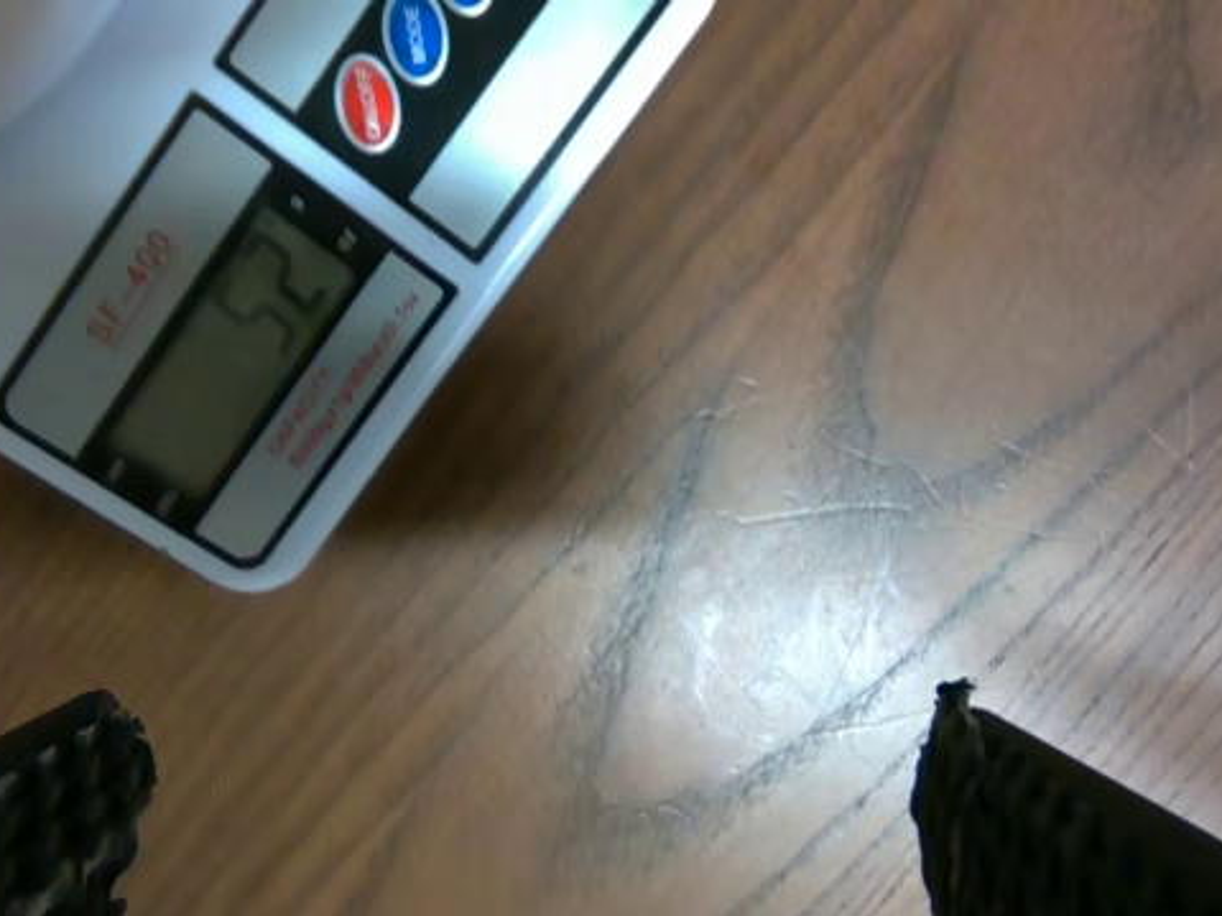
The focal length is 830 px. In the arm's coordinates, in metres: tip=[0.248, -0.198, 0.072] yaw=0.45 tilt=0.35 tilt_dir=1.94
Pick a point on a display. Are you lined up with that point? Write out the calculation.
Display: at (238, 348)
Going straight down, the gripper lands at: (525, 575)
Gap right in the picture ≈ -0.053 m
Gap up in the picture ≈ 0.048 m
Picture right, in the arm's axes = (cos(yaw), sin(yaw)) = (cos(0.45), sin(0.45)) = (0.900, 0.435)
Picture up, in the arm's axes = (-sin(yaw), cos(yaw)) = (-0.435, 0.900)
Move = gap right · picture right + gap up · picture up = -0.053 · (0.900, 0.435) + 0.048 · (-0.435, 0.900) = (-0.069, 0.020) m
Goal = tip + move = (0.248, -0.198) + (-0.069, 0.020) = (0.179, -0.178) m
Distance to move = √((-0.069)² + 0.020²) = 0.072 m
Lined up (within 0.02 m)? 0.072 ≥ 0.02, so no
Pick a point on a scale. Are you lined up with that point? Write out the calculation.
Scale: at (174, 289)
Going straight down, the gripper lands at: (525, 575)
Gap right in the picture ≈ -0.063 m
Gap up in the picture ≈ 0.057 m
Picture right, in the arm's axes = (cos(yaw), sin(yaw)) = (cos(0.45), sin(0.45)) = (0.900, 0.435)
Picture up, in the arm's axes = (-sin(yaw), cos(yaw)) = (-0.435, 0.900)
Move = gap right · picture right + gap up · picture up = -0.063 · (0.900, 0.435) + 0.057 · (-0.435, 0.900) = (-0.081, 0.024) m
Goal = tip + move = (0.248, -0.198) + (-0.081, 0.024) = (0.167, -0.174) m
Distance to move = √((-0.081)² + 0.024²) = 0.084 m
Lined up (within 0.02 m)? 0.084 ≥ 0.02, so no
